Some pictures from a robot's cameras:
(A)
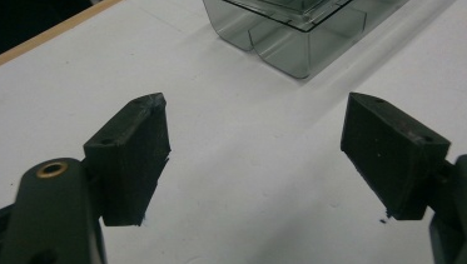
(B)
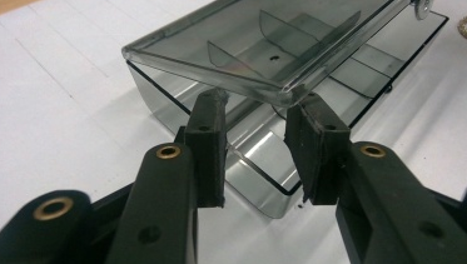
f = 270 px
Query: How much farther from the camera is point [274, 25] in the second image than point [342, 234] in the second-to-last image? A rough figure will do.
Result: 11 centimeters
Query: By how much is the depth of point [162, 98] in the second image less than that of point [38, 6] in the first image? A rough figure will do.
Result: 119 centimeters
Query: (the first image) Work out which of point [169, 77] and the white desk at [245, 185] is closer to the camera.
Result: the white desk at [245, 185]
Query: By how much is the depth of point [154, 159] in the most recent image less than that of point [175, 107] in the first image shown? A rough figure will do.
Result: 14 centimeters
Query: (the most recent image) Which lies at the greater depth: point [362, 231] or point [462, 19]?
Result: point [462, 19]
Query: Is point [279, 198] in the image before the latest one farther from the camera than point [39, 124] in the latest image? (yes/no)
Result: no
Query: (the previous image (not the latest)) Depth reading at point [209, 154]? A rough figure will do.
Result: 18 centimeters
